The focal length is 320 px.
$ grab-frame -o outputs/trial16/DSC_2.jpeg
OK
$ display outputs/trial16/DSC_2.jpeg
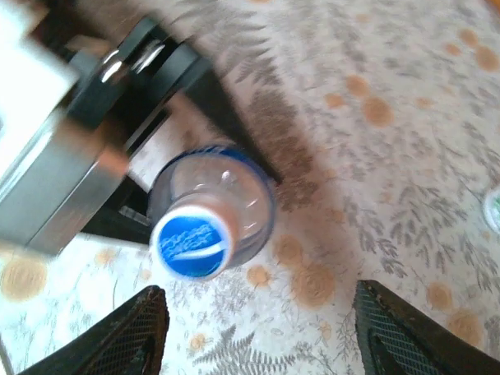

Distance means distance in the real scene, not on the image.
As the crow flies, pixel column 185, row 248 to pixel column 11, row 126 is 6.1 cm.
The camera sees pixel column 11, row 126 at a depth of 8.4 cm.
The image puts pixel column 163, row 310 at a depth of 9.1 cm.
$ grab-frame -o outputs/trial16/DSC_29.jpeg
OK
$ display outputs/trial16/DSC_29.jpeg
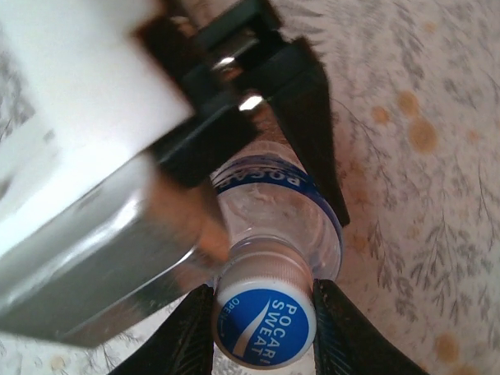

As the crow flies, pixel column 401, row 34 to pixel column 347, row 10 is 6.9 cm.
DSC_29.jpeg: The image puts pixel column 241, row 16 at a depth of 9.5 cm.
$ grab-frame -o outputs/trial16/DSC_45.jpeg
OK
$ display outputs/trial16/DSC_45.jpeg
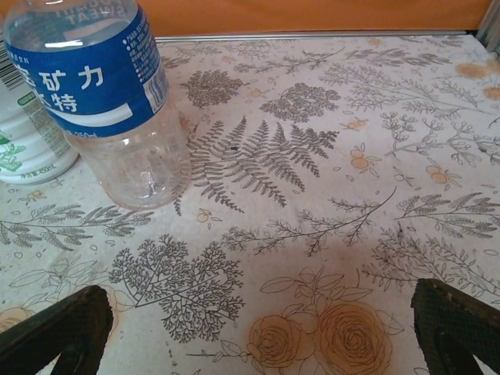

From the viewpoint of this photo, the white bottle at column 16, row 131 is 20.4 cm away.
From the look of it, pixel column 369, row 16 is 40.1 cm from the camera.
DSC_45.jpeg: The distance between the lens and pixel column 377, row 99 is 29.3 cm.
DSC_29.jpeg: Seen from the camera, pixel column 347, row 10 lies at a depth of 35.1 cm.
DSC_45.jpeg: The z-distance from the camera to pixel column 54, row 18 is 14.3 cm.
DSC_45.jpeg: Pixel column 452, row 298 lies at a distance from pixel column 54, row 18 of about 18.3 cm.
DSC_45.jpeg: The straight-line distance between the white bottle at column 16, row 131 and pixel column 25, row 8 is 8.6 cm.
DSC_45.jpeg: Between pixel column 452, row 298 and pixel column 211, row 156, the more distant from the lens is pixel column 211, row 156.
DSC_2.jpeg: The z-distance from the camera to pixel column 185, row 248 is 11.2 cm.
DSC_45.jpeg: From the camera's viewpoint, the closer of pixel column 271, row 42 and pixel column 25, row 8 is pixel column 25, row 8.
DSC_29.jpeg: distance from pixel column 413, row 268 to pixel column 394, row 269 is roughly 2.3 cm
